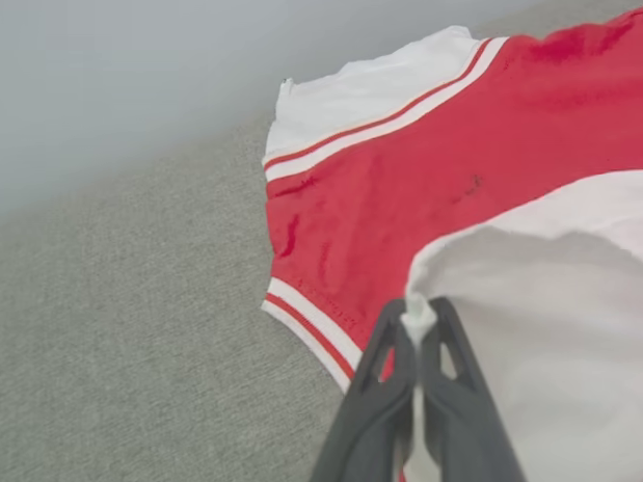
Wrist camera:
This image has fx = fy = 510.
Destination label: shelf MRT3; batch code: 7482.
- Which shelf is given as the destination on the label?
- The destination given on the label is shelf MRT3.
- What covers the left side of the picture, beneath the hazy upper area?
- A plain grey surface
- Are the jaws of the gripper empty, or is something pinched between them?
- Something is pinched between the jaws of the gripper.
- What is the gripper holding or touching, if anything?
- A piece of white fabric
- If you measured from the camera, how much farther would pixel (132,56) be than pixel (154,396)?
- 0.242 metres
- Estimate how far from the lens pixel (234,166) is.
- 0.326 metres
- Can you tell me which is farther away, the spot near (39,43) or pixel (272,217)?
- the spot near (39,43)
